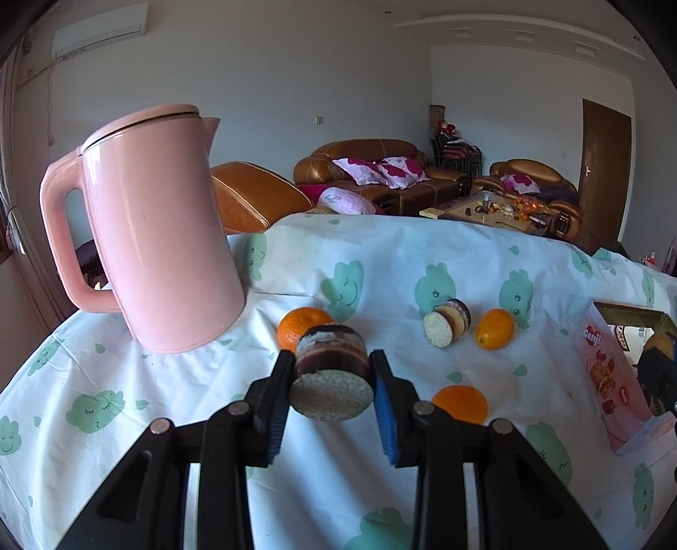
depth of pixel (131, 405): 5.9 inches
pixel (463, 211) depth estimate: 63.7 inches
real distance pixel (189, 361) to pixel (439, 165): 168.7 inches
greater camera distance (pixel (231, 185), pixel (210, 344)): pixel (231, 185)
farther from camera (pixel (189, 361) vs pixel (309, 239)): pixel (309, 239)
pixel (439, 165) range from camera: 145.6 inches
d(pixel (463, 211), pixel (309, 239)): 64.6 inches
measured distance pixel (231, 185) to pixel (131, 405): 41.7 inches
